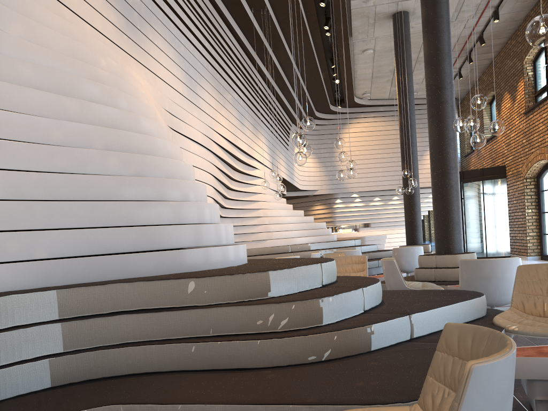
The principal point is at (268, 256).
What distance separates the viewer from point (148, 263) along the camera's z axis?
10.3ft

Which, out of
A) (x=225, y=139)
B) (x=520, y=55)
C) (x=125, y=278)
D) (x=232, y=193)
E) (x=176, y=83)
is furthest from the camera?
(x=520, y=55)

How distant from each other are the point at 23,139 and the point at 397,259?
23.7 feet

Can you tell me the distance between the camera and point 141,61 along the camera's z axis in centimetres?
501

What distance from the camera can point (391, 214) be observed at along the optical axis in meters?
20.0

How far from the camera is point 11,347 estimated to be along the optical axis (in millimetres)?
2447

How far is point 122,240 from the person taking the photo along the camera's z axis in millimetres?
3170

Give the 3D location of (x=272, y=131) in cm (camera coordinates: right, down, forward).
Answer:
(11, -337, 1274)

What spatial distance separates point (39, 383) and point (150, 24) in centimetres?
431

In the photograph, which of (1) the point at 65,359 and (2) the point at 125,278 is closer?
(1) the point at 65,359

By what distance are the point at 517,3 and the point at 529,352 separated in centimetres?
1140

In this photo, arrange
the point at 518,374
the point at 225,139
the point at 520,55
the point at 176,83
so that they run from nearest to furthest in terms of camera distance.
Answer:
1. the point at 518,374
2. the point at 176,83
3. the point at 225,139
4. the point at 520,55

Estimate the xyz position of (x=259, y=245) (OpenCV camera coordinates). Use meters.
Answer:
(-0.21, -0.26, 10.96)

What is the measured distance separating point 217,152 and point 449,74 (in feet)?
11.8

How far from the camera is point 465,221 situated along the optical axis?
14.9 meters

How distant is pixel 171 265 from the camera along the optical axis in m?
3.22

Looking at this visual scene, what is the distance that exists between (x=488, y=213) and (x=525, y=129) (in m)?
2.88

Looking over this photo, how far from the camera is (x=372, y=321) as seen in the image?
2923mm

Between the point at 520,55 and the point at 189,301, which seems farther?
the point at 520,55

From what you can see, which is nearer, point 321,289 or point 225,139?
point 321,289

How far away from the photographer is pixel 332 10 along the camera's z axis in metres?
10.6

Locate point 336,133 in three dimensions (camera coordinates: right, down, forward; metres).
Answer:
(2.68, -4.86, 18.64)

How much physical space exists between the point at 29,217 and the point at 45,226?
0.11m
